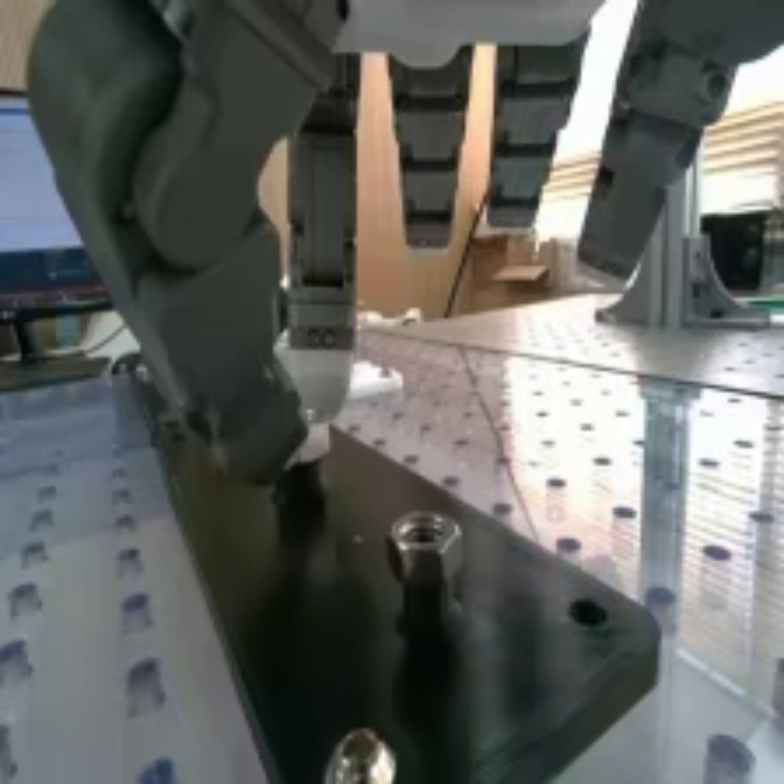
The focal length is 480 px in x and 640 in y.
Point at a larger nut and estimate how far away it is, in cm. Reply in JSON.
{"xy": [425, 547], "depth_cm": 8.5}
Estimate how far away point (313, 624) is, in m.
0.094
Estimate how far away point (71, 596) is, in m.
0.122
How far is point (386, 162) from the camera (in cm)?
296.6
